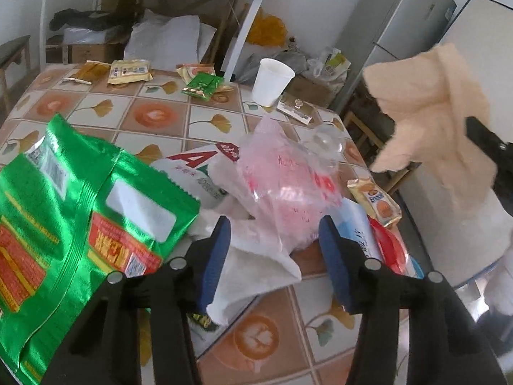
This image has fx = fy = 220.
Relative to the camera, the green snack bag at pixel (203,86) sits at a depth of 355 millimetres.
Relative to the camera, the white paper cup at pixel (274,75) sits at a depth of 391 millimetres.
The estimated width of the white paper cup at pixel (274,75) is 62 millimetres.
